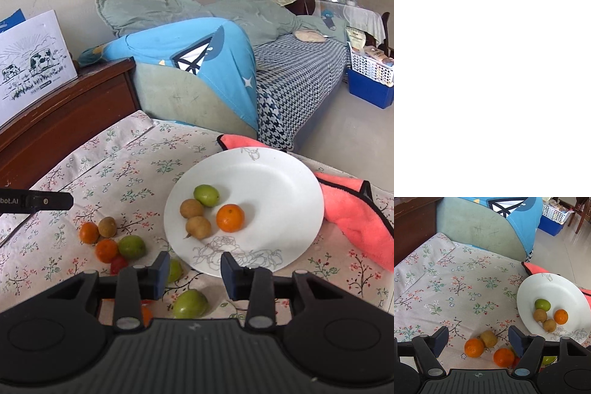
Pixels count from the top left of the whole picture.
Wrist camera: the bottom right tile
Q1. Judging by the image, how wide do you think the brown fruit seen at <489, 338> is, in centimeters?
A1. about 3.0 centimeters

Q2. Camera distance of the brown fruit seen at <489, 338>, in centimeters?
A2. about 23.3 centimeters

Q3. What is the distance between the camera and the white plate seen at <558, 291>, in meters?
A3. about 0.346 meters

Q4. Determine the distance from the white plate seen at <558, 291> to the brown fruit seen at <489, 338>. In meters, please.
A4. about 0.234 meters

